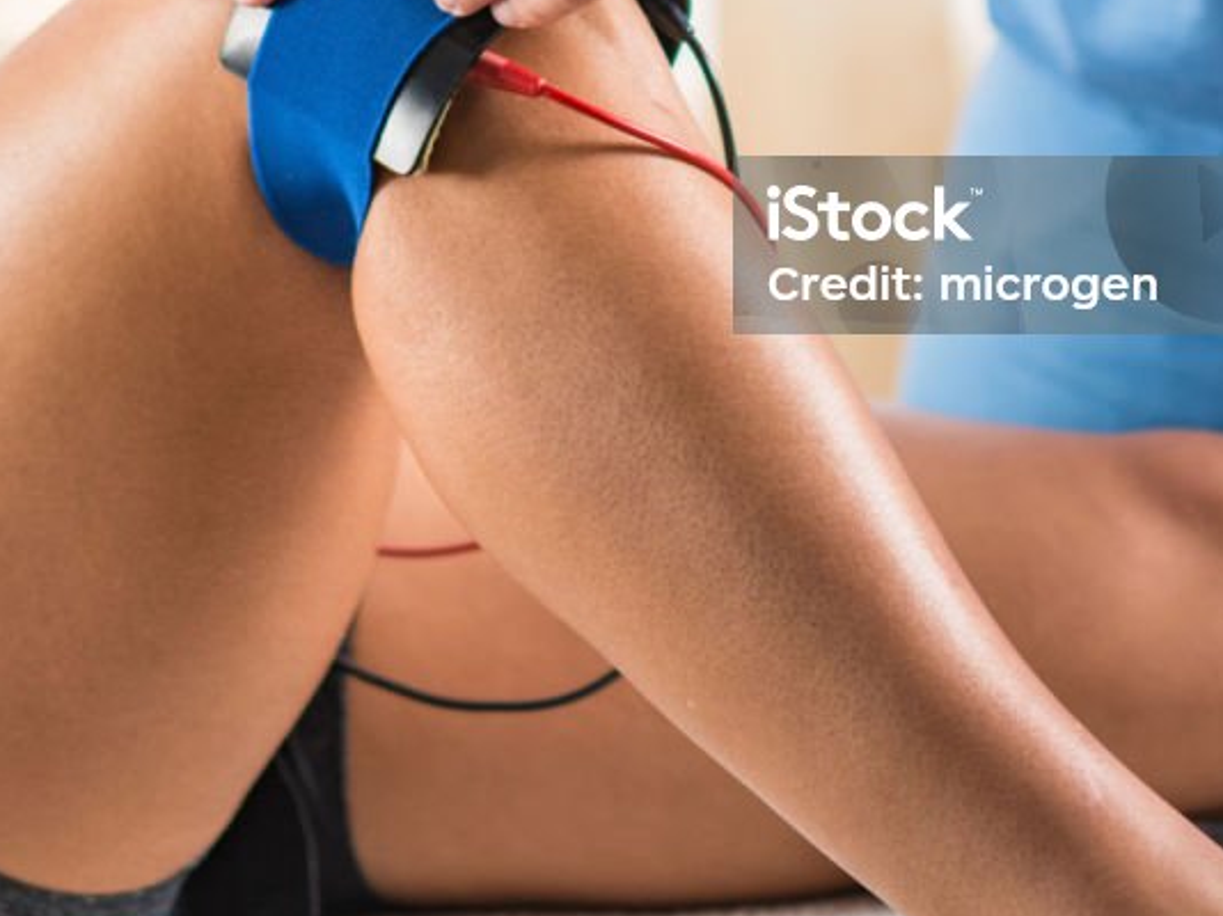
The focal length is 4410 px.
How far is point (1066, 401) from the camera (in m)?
1.542
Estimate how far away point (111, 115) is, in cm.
124.0
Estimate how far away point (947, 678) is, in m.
1.171
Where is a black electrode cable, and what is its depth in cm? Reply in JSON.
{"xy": [479, 704], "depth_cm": 138.0}
